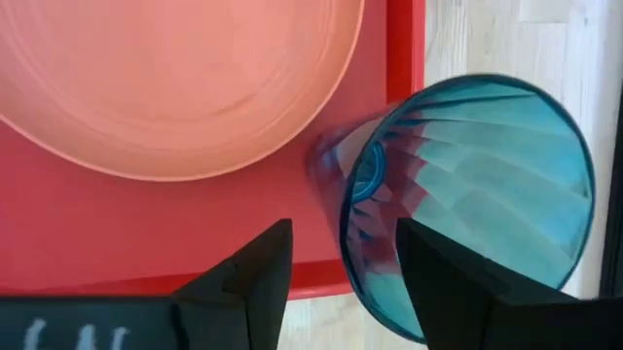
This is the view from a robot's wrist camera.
When the spot at pixel x=311, y=233 and the spot at pixel x=212, y=171 are compared by camera distance, the farther is the spot at pixel x=311, y=233.
The depth at the spot at pixel x=442, y=49 is 0.242 meters.
The distance of the spot at pixel x=442, y=49 from the spot at pixel x=66, y=162 is about 0.282 meters.
From the lens, the spot at pixel x=43, y=256 is about 0.215 meters away.
The depth at the spot at pixel x=199, y=158 is 0.212 meters.
The estimated depth of the spot at pixel x=66, y=162 from the camera is 0.209 meters.
